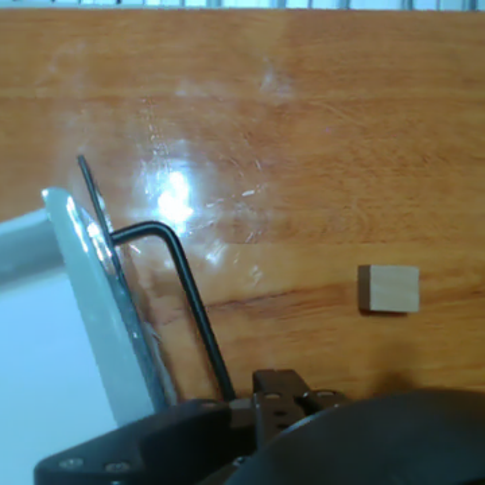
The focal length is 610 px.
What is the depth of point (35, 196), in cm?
42.4
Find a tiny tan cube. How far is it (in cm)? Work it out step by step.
Pixel: (387, 282)
Opposite edges: (388, 266), (388, 311)
Span in the image = 311 - 266 = 45 px
Real span: about 2.9 cm
Depth = focal length * real span / span in the image = 610 * 2.9 / 45 = 39.3 cm
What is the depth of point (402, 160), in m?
0.422
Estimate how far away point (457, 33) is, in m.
0.428
